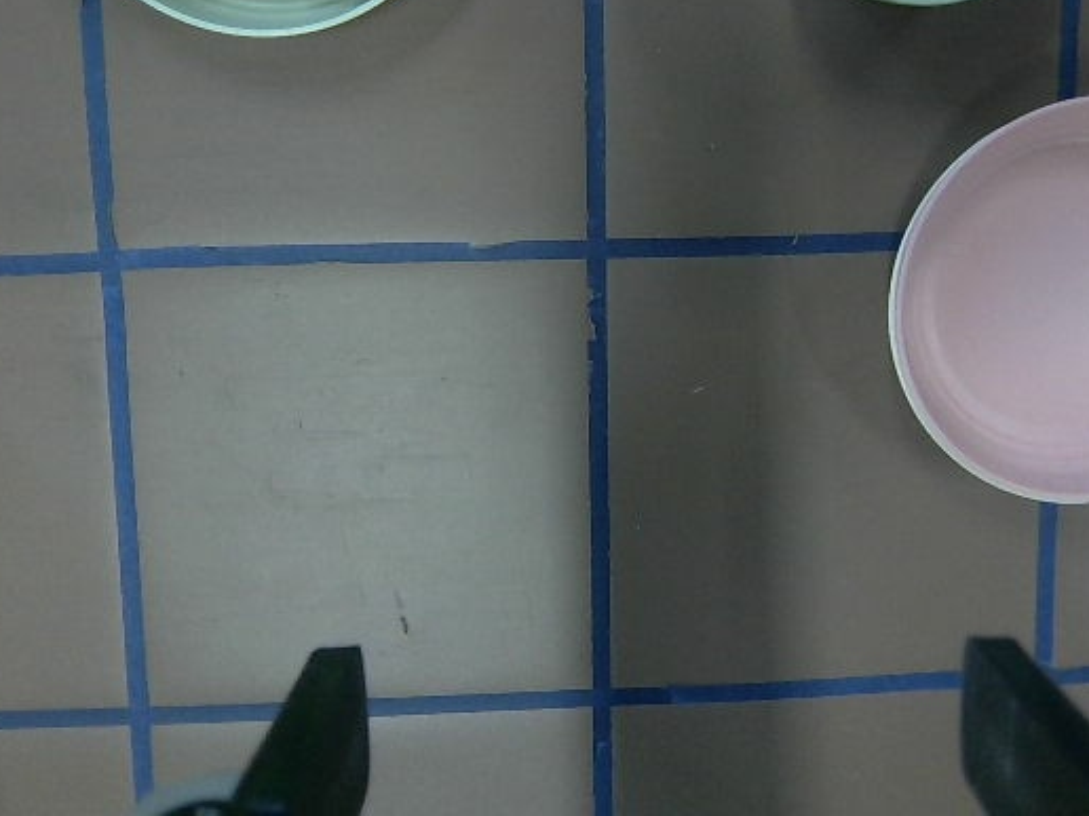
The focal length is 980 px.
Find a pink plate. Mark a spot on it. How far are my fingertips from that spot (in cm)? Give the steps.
Where the fingertips would meet: pixel (657, 664), depth ≈ 16.0 cm
Pink plate: pixel (1071, 308), depth ≈ 50.5 cm
Ahead = object depth − fingertip depth = 50.5 − 16.0 = 34.5 cm
Right of the fingertips ≈ 24.0 cm
Down from the fingertips ≈ -6.0 cm
Distance = √(ahead² + right² + down²) = √(34.5² + 24.0² + (-6.0)²) = 42.5 cm
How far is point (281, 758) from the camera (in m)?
0.12
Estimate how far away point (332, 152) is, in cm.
48.5
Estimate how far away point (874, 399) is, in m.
0.51
